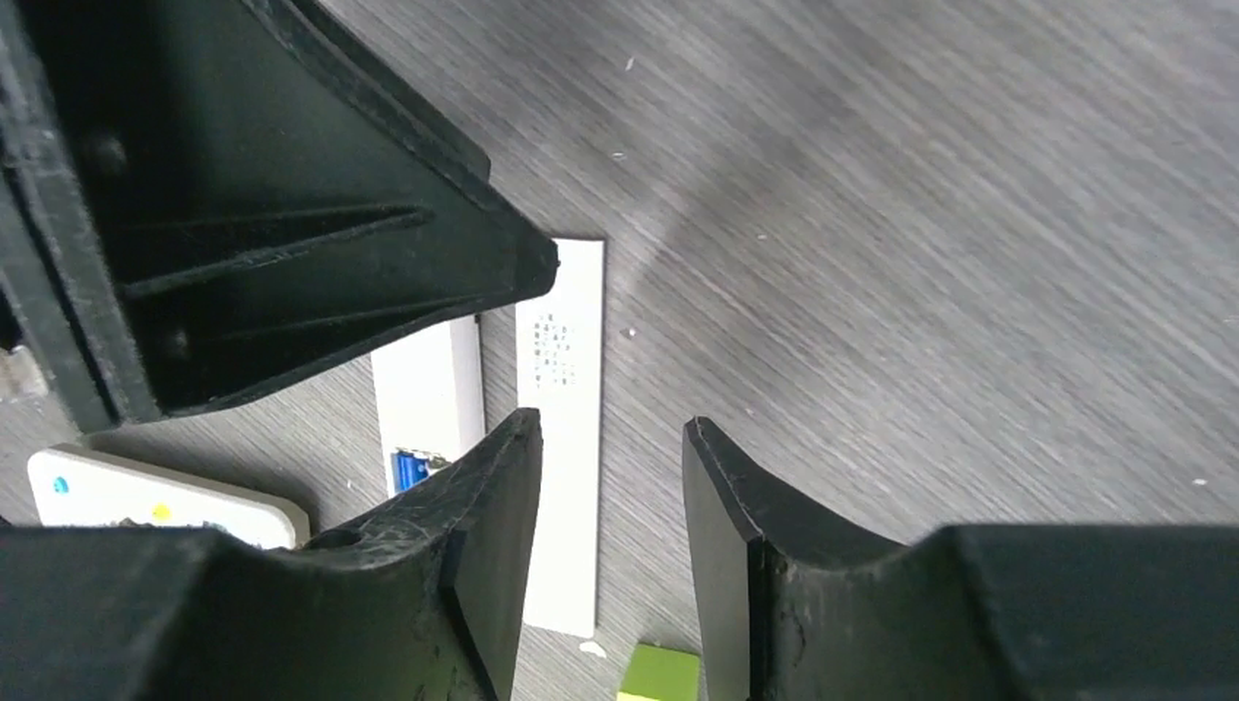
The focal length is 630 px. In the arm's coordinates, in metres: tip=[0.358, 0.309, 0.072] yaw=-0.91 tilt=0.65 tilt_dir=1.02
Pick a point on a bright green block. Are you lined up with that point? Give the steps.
Bright green block: pixel (652, 675)
Where the gripper would land if lowered straight down: (659, 359)
Gap right in the image ≈ 0.002 m
Gap up in the image ≈ -0.116 m
Image right, in the arm's axes = (cos(yaw), sin(yaw)) = (cos(-0.91), sin(-0.91)) = (0.614, -0.790)
Image up, in the arm's axes = (-sin(yaw), cos(yaw)) = (0.790, 0.614)
Move = gap right · image right + gap up · image up = 0.002 · (0.614, -0.790) + (-0.116) · (0.790, 0.614) = (-0.090, -0.073) m
Target = tip + move = (0.358, 0.309) + (-0.090, -0.073) = (0.268, 0.236) m
Length of the move = √((-0.090)² + (-0.073)²) = 0.116 m
Lined up (within 0.02 m)? 0.116 ≥ 0.02, so no
